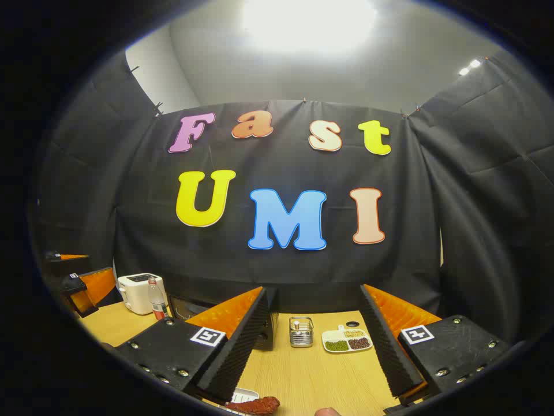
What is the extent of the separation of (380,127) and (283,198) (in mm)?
845

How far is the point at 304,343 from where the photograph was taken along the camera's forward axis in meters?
0.421

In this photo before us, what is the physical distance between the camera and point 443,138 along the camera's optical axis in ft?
2.248

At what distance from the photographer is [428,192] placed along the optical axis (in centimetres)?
76.8

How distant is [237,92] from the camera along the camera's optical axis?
1.979 meters

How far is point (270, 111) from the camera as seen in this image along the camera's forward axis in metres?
1.049

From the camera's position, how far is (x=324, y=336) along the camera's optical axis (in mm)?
466

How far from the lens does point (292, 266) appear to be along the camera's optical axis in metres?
0.783

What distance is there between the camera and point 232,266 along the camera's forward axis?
807 mm

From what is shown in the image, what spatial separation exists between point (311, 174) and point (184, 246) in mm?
765

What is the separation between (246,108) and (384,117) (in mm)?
974

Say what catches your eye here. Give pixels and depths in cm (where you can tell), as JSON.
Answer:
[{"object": "white plate", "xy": [243, 396]}, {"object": "table", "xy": [309, 376]}, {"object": "small metal rack", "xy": [301, 332], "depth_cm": 46.1}, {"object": "red-capped bottle", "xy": [156, 300]}]

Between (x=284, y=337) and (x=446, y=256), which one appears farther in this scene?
(x=446, y=256)

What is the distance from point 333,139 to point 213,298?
3.732 ft

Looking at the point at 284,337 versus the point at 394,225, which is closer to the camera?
the point at 284,337

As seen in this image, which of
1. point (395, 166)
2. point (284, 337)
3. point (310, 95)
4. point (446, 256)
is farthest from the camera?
point (310, 95)

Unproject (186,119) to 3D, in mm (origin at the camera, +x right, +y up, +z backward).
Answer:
(-687, 703, -1079)

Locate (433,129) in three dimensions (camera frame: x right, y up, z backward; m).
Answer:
(0.954, 0.594, -0.757)
